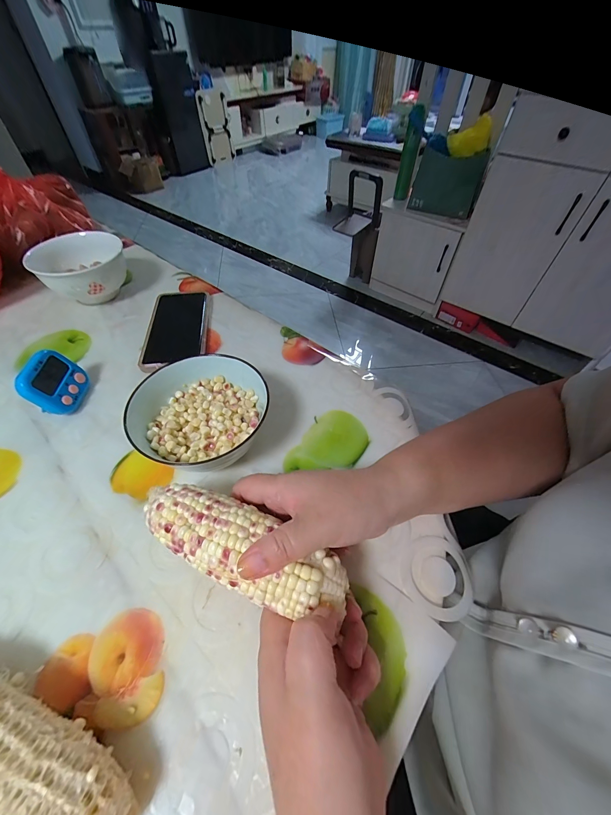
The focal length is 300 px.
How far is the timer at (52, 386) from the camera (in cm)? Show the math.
Opposite edges: (24, 364), (82, 403)
Real size ≈ 7.7 cm
Apparent size = √((82 - 24)² + (403 - 364)²) = 70 px
Distance from the camera = focal length × real size / apparent size = 300 × 7.7 / 70 = 33.0 cm
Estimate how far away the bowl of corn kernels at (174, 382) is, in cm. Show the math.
Opposite edges: (124, 409), (268, 409)
Real size ≈ 14.3 cm
Apparent size = 268 - 124 = 144 px
Distance from the camera = focal length × real size / apparent size = 300 × 14.3 / 144 = 29.8 cm
